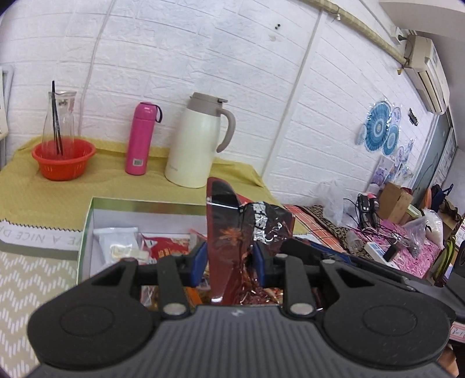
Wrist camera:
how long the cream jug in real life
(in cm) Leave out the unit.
26.3
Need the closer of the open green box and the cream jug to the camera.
open green box
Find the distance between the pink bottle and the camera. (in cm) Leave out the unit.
51.9
